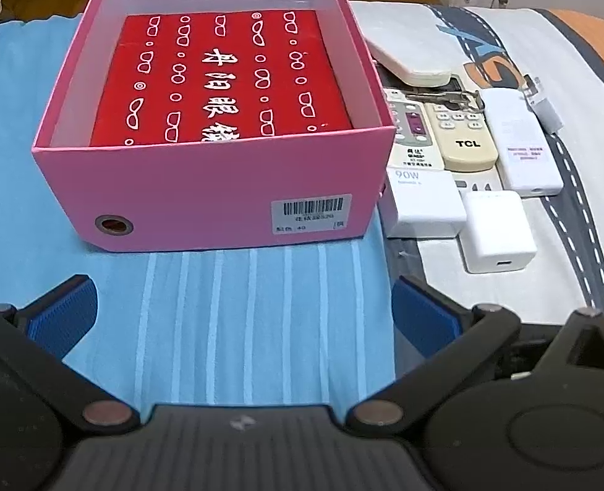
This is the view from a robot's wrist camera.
[request] Does the camera see the point at x=594, y=224 from a shorter distance than the pink box at x=209, y=186?
a: No b: Yes
[reply] a
[request] At what distance from the camera does the point at x=71, y=15 appear?
a: 117 centimeters b: 254 centimeters
[reply] a
[request] How far into the scene is the point at x=318, y=102, counting from the camera?
a: 17 centimeters b: 37 centimeters c: 80 centimeters d: 8 centimeters
[reply] b
[request] Let me know whether the point at x=502, y=84 is farther from the camera than 30 centimeters.
a: Yes b: No
[reply] a
[request] I'm trying to tell which is farther from the camera, the point at x=582, y=268 or the point at x=161, y=5.
a: the point at x=582, y=268 b: the point at x=161, y=5
[reply] b
